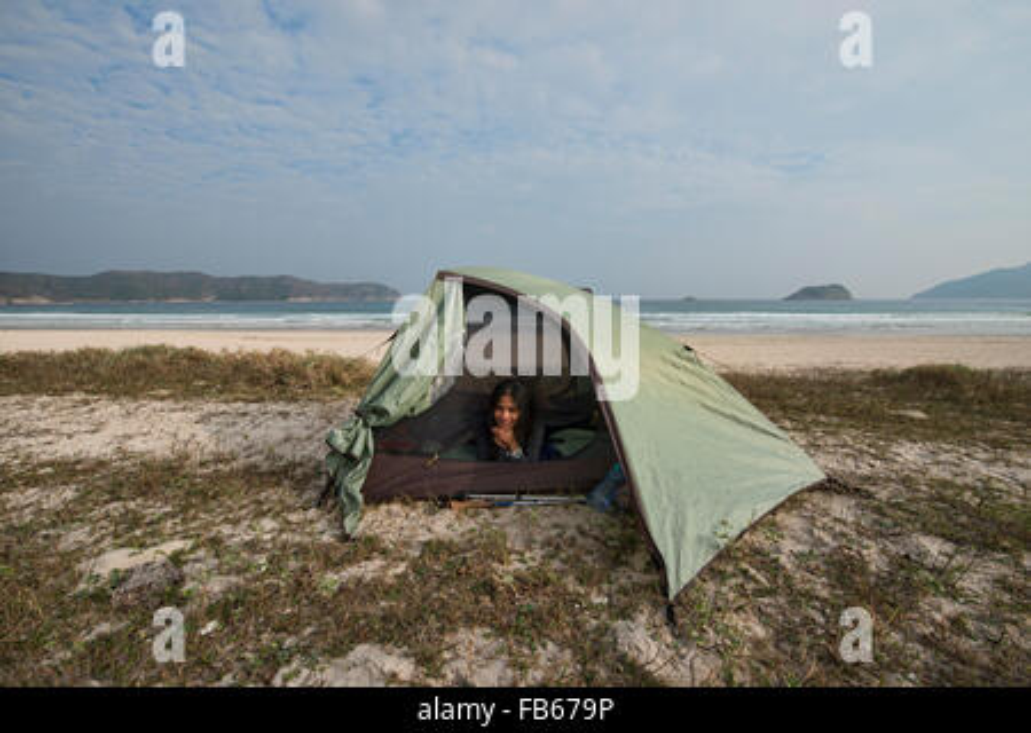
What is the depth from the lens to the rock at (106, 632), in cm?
268.8
